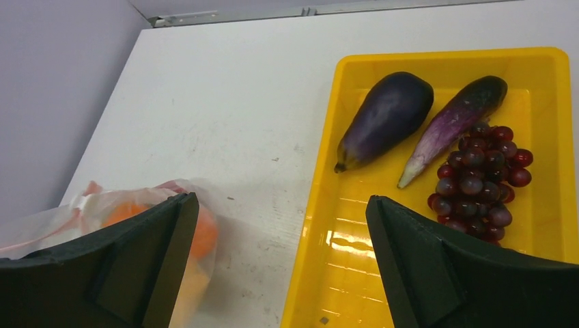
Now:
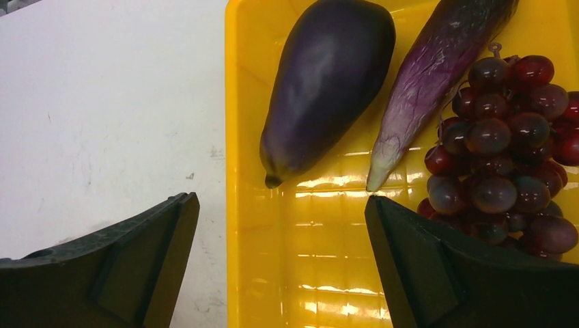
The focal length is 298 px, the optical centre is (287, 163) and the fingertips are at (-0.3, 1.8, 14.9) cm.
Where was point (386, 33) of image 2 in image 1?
[429, 98]
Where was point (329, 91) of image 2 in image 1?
[392, 119]
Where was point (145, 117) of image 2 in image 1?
[250, 116]
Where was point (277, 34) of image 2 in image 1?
[359, 85]
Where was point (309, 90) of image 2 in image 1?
[381, 116]
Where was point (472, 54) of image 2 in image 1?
[474, 120]
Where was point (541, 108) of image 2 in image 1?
[503, 151]
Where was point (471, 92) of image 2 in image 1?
[469, 138]
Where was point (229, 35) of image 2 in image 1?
[336, 78]
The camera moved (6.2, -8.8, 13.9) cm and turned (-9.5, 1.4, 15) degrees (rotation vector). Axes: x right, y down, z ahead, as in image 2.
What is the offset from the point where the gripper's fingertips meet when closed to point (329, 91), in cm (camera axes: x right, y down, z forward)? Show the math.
Same point in image 1: (392, 119)
Lens distortion: small
With the camera's turn undone = (392, 119) rotated by (9.5, -1.4, -15) degrees = (367, 42)
Parallax in y = 42 - 91 = -49 px
Pixels from centre = 42 - 163 = -121 px
Depth = (focal length * move down - pixels from centre * move ahead) / parallax = (298 * (-8.8) - (-121) * 13.9) / (-49) = (-2622.4 - (-1681.9)) / (-49) = -940.5 / (-49) = 19.2 cm
Right of the camera = (x - centre x) * depth / focal length = (329 - 287) * 19.2 / 298 = 2.7 cm
Down from the camera = (y - centre y) * depth / focal length = (91 - 163) * 19.2 / 298 = -4.6 cm
Offset = (right, down, depth) - fingertips = (2.7, -4.6, 19.2) - (-0.3, 1.8, 14.9) = (3.0, -6.4, 4.3) cm
Would closing now pinch that exact spot? no
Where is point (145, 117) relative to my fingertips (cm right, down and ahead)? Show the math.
Same point in image 1: (250, 116)
Lens distortion: small
With the camera's turn undone = (250, 116) rotated by (9.5, -1.4, -15) degrees = (223, 77)
Parallax in x = 223 - 145 = 78 px
Pixels from centre = 223 - 287 = -64 px
Depth = (focal length * move right - pixels from centre * move ahead) / parallax = (298 * 6.2 - (-64) * 13.9) / 78 = (1847.6 - (-889.6)) / 78 = 2737.2 / 78 = 35.1 cm
Right of the camera = (x - centre x) * depth / focal length = (145 - 287) * 35.1 / 298 = -16.7 cm
Down from the camera = (y - centre y) * depth / focal length = (117 - 163) * 35.1 / 298 = -5.4 cm
Offset = (right, down, depth) - fingertips = (-16.7, -5.4, 35.1) - (-0.3, 1.8, 14.9) = (-16.4, -7.2, 20.2) cm
Would closing now pinch that exact spot? no
